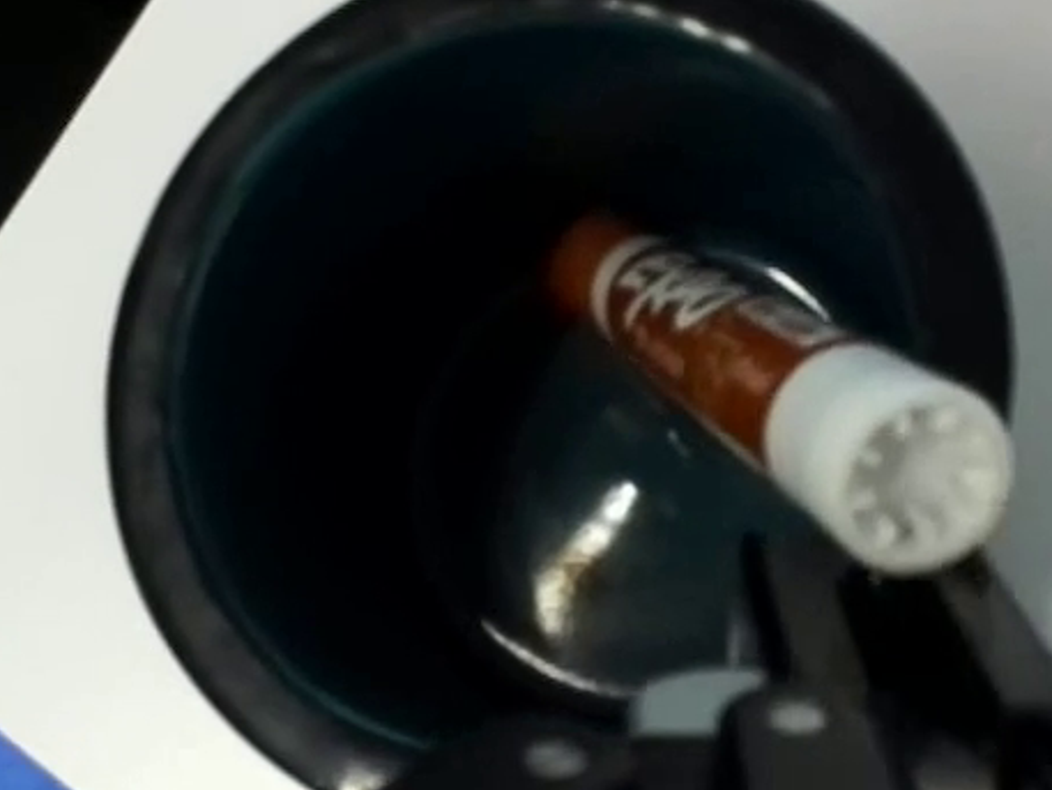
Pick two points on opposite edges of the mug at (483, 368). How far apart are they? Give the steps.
Actual size ≈ 10.3 cm
Endpoints: (168, 642), (865, 39)
Apparent size = sqrt((865 - 168)^2 + (642 - 39)^2) = 922 px
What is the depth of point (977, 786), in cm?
14.1
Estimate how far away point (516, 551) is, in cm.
26.8
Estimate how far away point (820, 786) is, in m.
0.116
